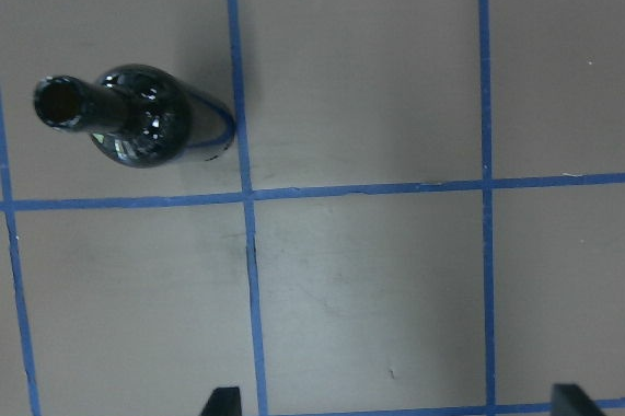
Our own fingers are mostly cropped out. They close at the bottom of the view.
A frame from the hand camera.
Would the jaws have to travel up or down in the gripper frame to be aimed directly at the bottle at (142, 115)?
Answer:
Up.
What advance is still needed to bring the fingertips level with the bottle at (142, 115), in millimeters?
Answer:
174 millimeters.
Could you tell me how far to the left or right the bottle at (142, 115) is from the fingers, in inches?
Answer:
Left 5.8 inches.
